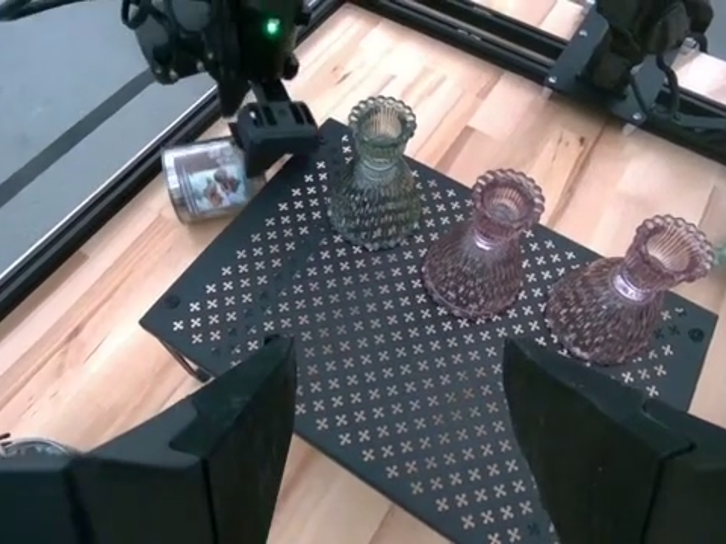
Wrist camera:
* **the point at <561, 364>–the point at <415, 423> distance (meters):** 0.211
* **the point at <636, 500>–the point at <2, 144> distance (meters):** 2.133
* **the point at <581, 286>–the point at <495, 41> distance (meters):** 0.454
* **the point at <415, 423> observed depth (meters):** 0.287
